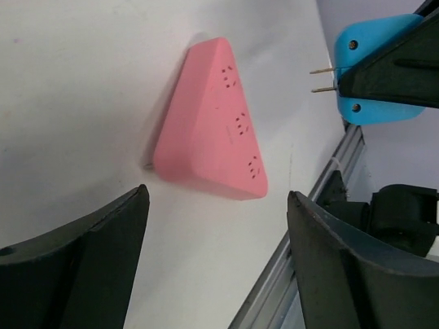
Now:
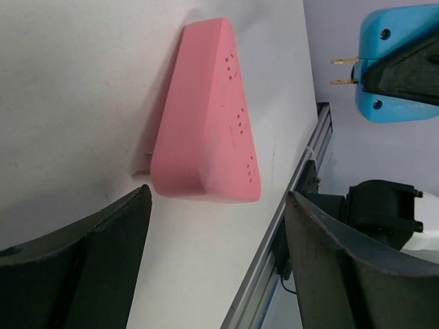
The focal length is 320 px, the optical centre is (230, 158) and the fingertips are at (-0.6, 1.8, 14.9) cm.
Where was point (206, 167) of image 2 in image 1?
[197, 157]
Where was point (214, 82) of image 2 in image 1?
[208, 88]
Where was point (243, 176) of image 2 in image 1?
[244, 171]
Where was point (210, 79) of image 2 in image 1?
[204, 85]
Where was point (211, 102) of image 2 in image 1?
[204, 103]
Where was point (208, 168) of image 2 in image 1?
[200, 159]
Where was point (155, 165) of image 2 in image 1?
[157, 157]
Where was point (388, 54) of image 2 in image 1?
[358, 61]
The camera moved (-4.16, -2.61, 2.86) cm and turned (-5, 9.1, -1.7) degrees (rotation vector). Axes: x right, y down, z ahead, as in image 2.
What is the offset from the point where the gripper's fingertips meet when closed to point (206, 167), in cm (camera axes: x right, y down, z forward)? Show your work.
In image 1: (197, 157)
Lens distortion: small
Corrected for the turn = (197, 157) rotated by (5, -9.1, 1.7) degrees = (145, 127)
Shift in x = 145 - 206 = -61 px
Pixels from centre = 145 - 230 = -85 px
Depth = (focal length * move right - pixels from centre * move ahead) / shift = (320 * (-4.16) - (-85) * 2.86) / (-61) = (-1331.2 - (-243.1)) / (-61) = -1088.1 / (-61) = 17.8 cm
Right of the camera = (x - centre x) * depth / focal length = (206 - 230) * 17.8 / 320 = -1.3 cm
Down from the camera = (y - centre y) * depth / focal length = (167 - 158) * 17.8 / 320 = 0.5 cm
From the fingertips = (right, down, depth) - fingertips = (-1.3, 0.5, 17.8) - (-0.6, 1.8, 14.9) = (-0.7, -1.3, 2.9) cm
If I closed now, would that point be between the fingertips? no
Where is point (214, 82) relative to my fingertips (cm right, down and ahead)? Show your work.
In image 1: (208, 88)
Lens distortion: small
Corrected for the turn = (208, 88) rotated by (5, -9.1, 1.7) degrees = (157, 55)
Shift in x = 157 - 214 = -57 px
Pixels from centre = 157 - 230 = -73 px
Depth = (focal length * move right - pixels from centre * move ahead) / shift = (320 * (-4.16) - (-73) * 2.86) / (-57) = (-1331.2 - (-208.78)) / (-57) = -1122.42 / (-57) = 19.7 cm
Right of the camera = (x - centre x) * depth / focal length = (214 - 230) * 19.7 / 320 = -1.0 cm
Down from the camera = (y - centre y) * depth / focal length = (82 - 158) * 19.7 / 320 = -4.7 cm
From the fingertips = (right, down, depth) - fingertips = (-1.0, -4.7, 19.7) - (-0.6, 1.8, 14.9) = (-0.4, -6.5, 4.8) cm
If I closed now, would that point be between the fingertips? no
